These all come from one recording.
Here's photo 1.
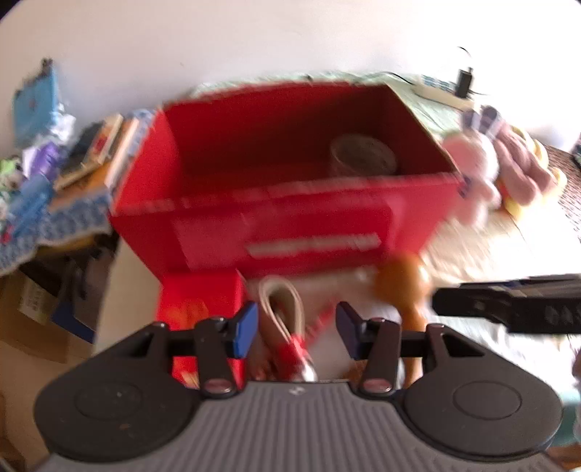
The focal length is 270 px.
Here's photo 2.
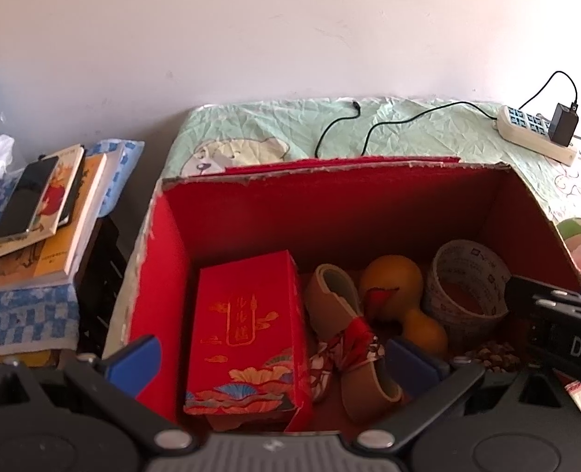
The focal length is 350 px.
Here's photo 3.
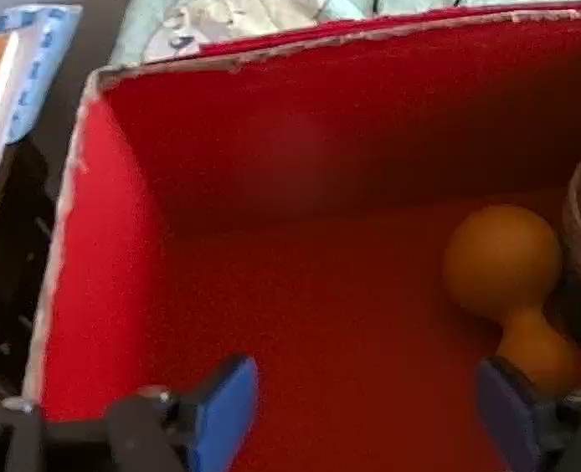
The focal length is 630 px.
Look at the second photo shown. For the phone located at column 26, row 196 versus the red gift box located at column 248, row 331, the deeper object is the phone.
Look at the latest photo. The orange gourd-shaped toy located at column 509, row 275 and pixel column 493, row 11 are 12 cm apart.
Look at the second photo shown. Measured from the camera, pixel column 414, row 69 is 51 cm away.
